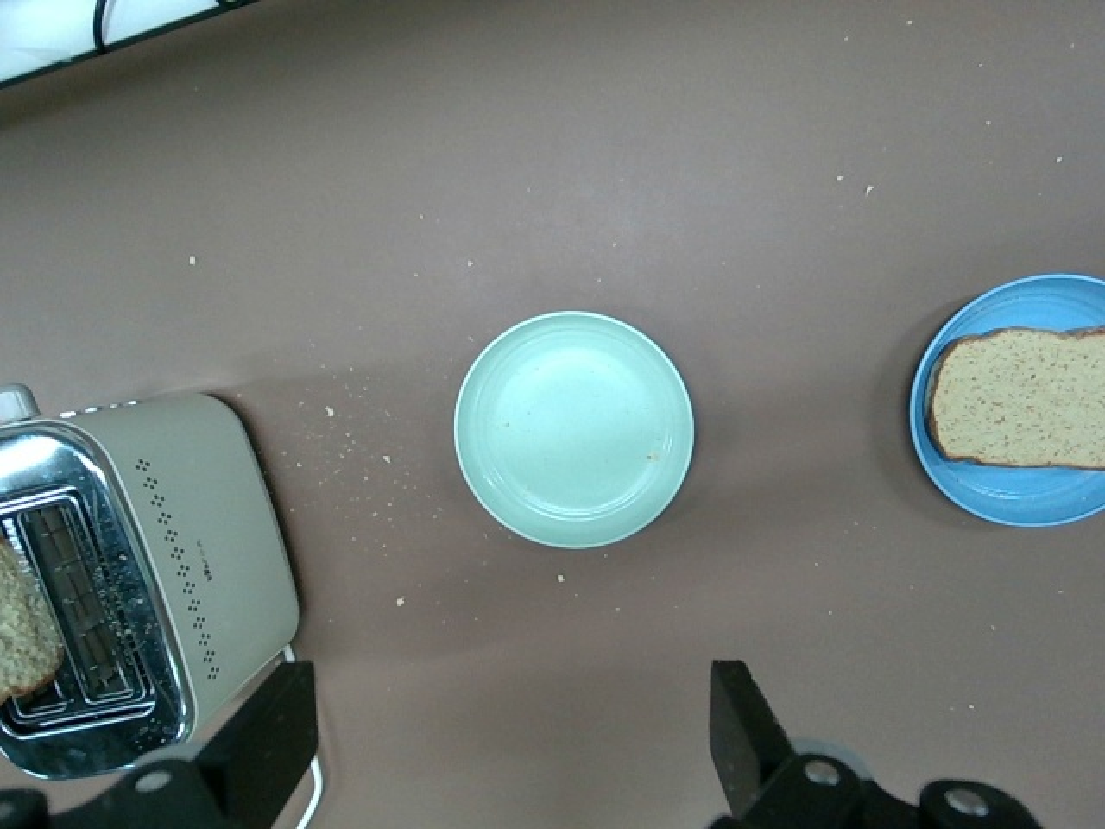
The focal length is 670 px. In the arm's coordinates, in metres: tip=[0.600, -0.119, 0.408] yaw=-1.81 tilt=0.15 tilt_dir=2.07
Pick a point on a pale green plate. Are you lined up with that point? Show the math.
Pale green plate: at (574, 427)
Where the gripper would land: (598, 405)
Offset right in the image ≈ -0.021 m
Offset up in the image ≈ -0.019 m
Image right, in the arm's axes = (cos(yaw), sin(yaw)) = (cos(-1.81), sin(-1.81)) = (-0.237, -0.972)
Image up, in the arm's axes = (-sin(yaw), cos(yaw)) = (0.972, -0.237)
Move = offset right × image right + offset up × image up = -0.021 × (-0.237, -0.972) + (-0.019) × (0.972, -0.237) = (-0.013, 0.025) m
New position = tip + move = (0.600, -0.119) + (-0.013, 0.025) = (0.587, -0.094) m
Distance to move = √((-0.013)² + 0.025²) = 0.028 m
Lined up (within 0.02 m)? 0.028 ≥ 0.02, so no
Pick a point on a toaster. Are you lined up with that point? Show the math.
Toaster: at (135, 508)
Where the gripper would land: (598, 405)
Offset right in the image ≈ -0.297 m
Offset up in the image ≈ -0.040 m
Image right, in the arm's axes = (cos(yaw), sin(yaw)) = (cos(-1.81), sin(-1.81)) = (-0.237, -0.972)
Image up, in the arm's axes = (-sin(yaw), cos(yaw)) = (0.972, -0.237)
Move = offset right × image right + offset up × image up = -0.297 × (-0.237, -0.972) + (-0.040) × (0.972, -0.237) = (0.032, 0.298) m
New position = tip + move = (0.600, -0.119) + (0.032, 0.298) = (0.632, 0.179) m
Distance to move = √(0.032² + 0.298²) = 0.300 m
Lined up (within 0.02 m)? 0.300 ≥ 0.02, so no
